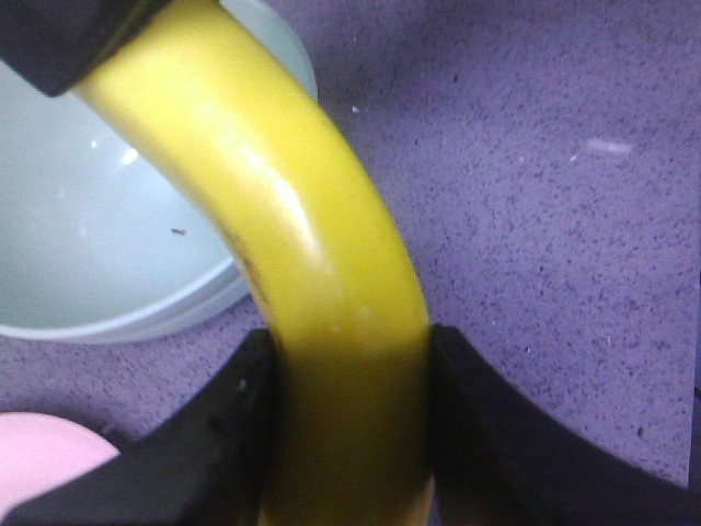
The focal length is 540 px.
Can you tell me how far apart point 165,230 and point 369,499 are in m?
0.264

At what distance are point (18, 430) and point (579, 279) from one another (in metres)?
0.290

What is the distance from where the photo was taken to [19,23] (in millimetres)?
92

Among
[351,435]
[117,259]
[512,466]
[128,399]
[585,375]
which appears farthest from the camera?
[117,259]

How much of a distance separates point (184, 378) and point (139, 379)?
25 mm

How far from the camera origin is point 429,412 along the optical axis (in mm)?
79

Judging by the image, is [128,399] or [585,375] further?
[128,399]

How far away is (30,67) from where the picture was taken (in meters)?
0.097

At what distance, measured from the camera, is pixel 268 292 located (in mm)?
101

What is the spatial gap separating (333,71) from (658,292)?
0.789 feet

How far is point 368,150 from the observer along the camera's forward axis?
340mm

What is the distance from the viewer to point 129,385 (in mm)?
290

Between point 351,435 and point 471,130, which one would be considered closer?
point 351,435

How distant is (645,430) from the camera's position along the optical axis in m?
0.249

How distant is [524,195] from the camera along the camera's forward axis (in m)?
0.310

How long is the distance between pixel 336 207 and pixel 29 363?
0.921 feet

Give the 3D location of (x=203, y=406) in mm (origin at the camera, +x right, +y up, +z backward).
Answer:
(-23, -25, -83)

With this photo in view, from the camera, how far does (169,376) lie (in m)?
0.289

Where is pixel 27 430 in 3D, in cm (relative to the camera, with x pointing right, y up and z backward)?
(-15.6, -9.1, -26.3)

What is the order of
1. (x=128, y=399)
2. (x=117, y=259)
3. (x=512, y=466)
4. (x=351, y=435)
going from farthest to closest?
(x=117, y=259) → (x=128, y=399) → (x=351, y=435) → (x=512, y=466)

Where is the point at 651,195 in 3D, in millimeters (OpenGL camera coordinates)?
(165, 25, -300)

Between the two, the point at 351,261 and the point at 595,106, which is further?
the point at 595,106

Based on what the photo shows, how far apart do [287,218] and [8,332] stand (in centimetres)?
17.1
